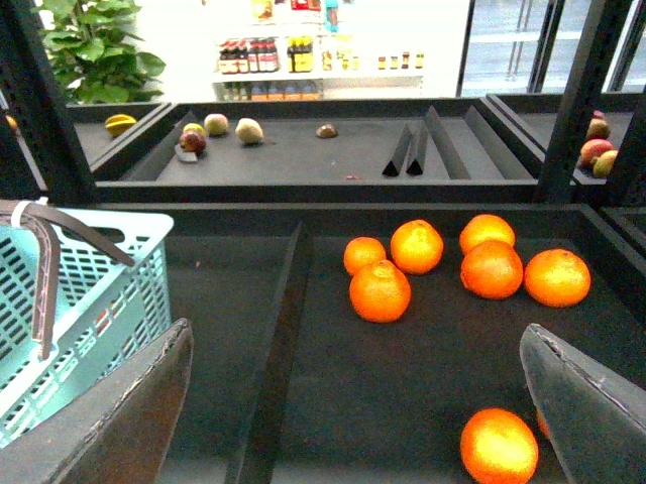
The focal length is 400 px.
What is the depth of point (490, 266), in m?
0.635
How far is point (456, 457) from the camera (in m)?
0.459
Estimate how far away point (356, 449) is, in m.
0.480
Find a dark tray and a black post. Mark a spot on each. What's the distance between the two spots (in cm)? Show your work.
Dark tray: pixel (380, 397), depth: about 53.6 cm
Black post: pixel (607, 15), depth: about 63.0 cm
Gap in the image plane: about 67.9 cm
Depth gap = 63.0 - 53.6 = 9.4 cm
Distance = sqrt(gap in the image plane^2 + depth gap^2) = sqrt(67.9^2 + 9.4^2) = 68.5 cm
